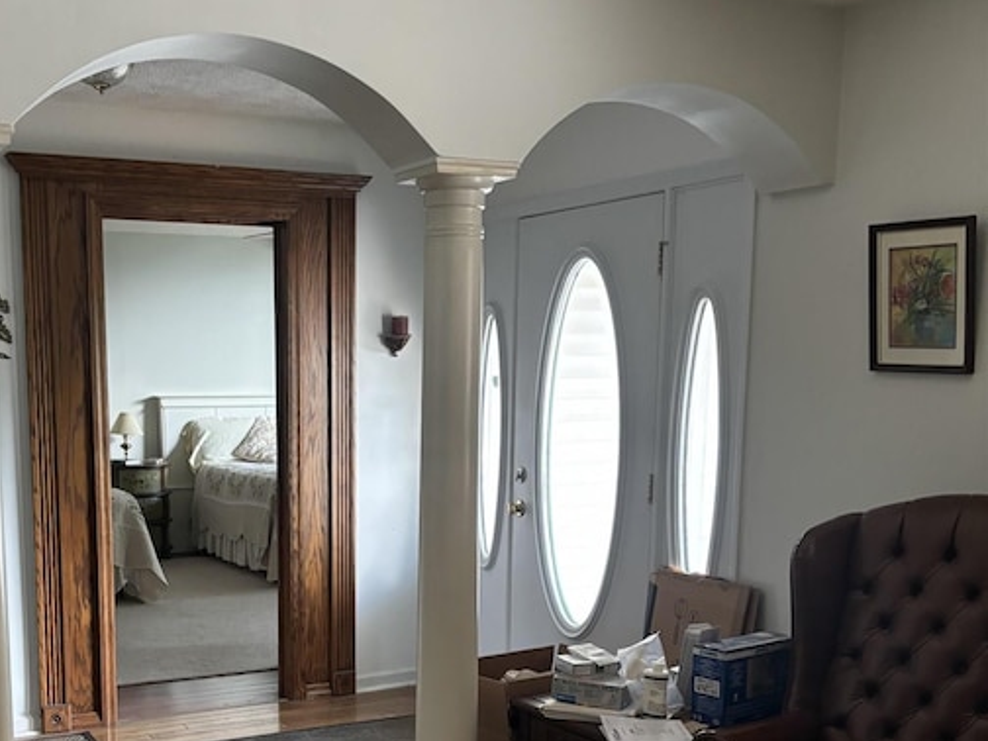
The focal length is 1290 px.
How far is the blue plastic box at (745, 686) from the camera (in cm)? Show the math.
Edge pixels: (690, 680), (789, 680)
Actual span ≈ 27.5 cm
Apparent span = 789 − 690 = 99 px
Distance from the camera = focal length × actual span ÷ apparent span = 1290 × 27.5 ÷ 99 = 358.3 cm
